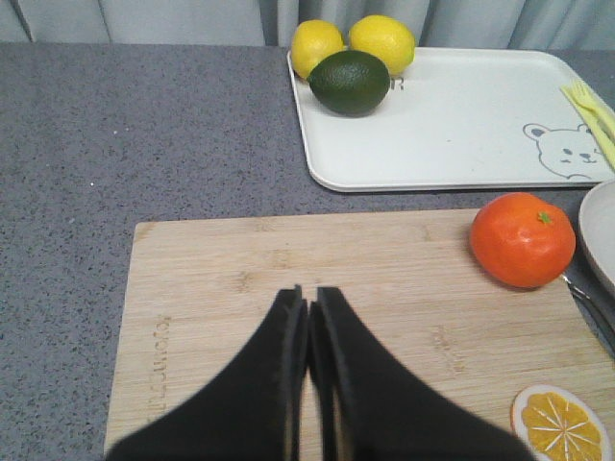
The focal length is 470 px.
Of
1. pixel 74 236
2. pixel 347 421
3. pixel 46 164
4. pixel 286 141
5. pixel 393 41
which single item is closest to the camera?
pixel 347 421

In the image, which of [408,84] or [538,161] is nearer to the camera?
[538,161]

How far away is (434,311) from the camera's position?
1.130ft

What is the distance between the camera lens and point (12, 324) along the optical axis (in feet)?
1.05

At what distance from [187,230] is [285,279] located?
8.8 centimetres

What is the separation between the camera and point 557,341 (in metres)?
0.34

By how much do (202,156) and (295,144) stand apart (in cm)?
9.4

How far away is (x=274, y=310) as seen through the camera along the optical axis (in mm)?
107

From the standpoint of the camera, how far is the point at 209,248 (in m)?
0.36

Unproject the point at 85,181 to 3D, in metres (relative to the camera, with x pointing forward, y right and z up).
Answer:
(0.417, -0.196, 0.025)

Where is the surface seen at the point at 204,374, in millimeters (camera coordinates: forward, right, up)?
(293, -64, -102)

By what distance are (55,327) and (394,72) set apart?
44.0 cm

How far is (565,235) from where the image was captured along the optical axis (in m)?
0.34

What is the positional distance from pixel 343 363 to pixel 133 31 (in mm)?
597

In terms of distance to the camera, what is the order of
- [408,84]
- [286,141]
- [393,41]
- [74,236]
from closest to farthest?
[74,236], [286,141], [393,41], [408,84]

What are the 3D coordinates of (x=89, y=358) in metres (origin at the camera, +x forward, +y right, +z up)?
(0.309, -0.142, -0.097)

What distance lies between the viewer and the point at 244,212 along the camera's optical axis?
16.08 inches

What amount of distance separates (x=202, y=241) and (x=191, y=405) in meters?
0.30

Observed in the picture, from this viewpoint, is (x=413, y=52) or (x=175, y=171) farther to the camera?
(x=413, y=52)

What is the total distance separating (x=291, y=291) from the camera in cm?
11.8

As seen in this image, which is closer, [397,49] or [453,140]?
[453,140]

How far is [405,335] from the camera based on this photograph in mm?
328

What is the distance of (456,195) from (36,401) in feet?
1.22
